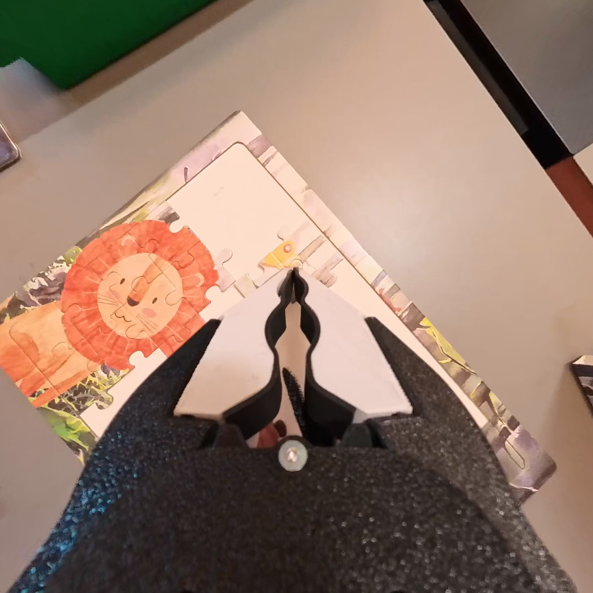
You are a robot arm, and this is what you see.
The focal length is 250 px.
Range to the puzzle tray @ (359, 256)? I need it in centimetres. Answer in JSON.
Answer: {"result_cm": 15.9}
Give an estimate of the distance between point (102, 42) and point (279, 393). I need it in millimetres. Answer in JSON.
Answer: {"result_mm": 228}
